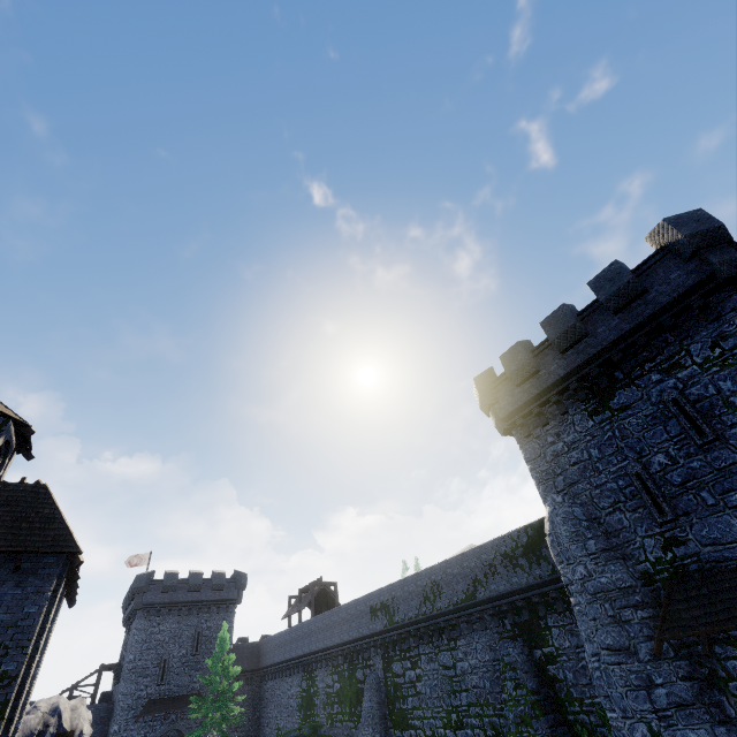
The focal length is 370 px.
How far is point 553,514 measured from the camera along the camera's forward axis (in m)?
15.0

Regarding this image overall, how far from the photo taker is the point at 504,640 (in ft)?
62.2

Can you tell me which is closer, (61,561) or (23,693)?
(23,693)

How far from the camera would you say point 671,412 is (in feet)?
41.8

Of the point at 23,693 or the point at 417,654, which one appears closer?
the point at 23,693

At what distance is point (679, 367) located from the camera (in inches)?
508

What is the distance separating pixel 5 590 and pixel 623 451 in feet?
72.3

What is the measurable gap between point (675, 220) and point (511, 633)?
20.0 meters

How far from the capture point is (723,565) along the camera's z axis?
10.8 meters

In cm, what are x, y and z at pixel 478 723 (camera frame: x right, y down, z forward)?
(568, 1836, 1905)

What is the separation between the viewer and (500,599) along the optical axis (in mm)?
19328

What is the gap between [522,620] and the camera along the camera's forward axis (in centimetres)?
1847

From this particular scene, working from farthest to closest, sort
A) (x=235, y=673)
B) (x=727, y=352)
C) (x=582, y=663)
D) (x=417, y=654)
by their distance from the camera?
1. (x=235, y=673)
2. (x=417, y=654)
3. (x=582, y=663)
4. (x=727, y=352)

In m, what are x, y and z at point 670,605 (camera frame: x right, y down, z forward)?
(9.15, 7.16, 11.15)

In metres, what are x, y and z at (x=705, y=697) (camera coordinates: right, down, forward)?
(9.43, 9.21, 10.32)

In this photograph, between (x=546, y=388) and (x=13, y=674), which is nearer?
(x=13, y=674)

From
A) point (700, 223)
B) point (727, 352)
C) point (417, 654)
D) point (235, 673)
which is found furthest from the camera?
point (235, 673)

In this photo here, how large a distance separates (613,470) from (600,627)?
5255mm

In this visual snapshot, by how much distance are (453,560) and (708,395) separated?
16137 millimetres

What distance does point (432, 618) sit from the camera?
2277 cm

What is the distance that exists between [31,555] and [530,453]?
65.5ft

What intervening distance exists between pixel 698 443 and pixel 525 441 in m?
6.42

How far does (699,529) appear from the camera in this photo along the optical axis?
11430 millimetres
